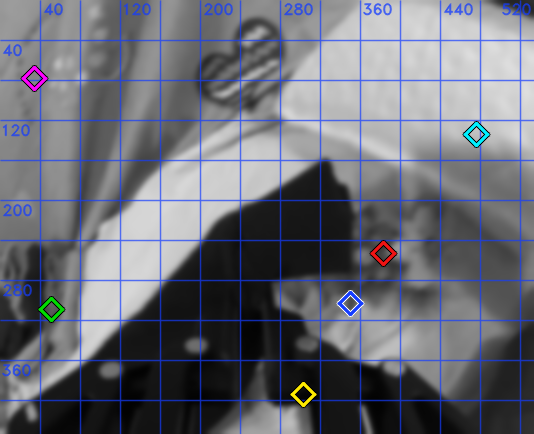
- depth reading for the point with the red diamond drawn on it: 8.0 inches
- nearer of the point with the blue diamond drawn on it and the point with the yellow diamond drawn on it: the point with the yellow diamond drawn on it
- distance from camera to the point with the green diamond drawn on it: 12.5 inches
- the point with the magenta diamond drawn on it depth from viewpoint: 10.1 inches
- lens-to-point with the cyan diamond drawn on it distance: 5.2 inches
